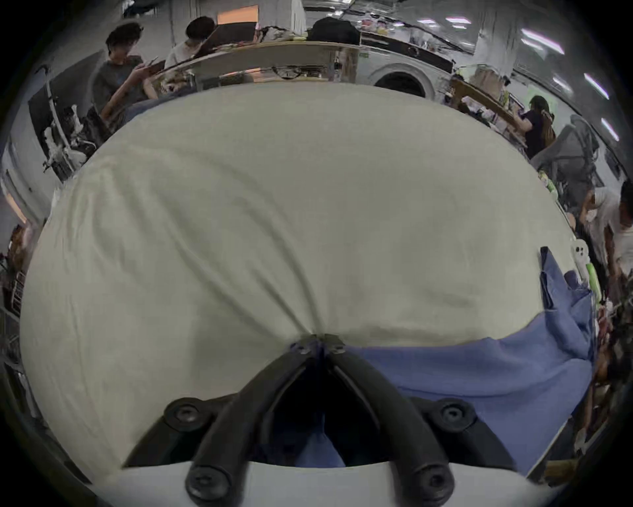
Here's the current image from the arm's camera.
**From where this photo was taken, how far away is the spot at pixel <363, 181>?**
161 mm

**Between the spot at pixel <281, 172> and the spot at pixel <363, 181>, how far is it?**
76 mm

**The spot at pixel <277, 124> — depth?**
221 mm

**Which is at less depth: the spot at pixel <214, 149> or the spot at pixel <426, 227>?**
the spot at pixel <426, 227>

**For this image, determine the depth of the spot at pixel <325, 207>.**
141 mm

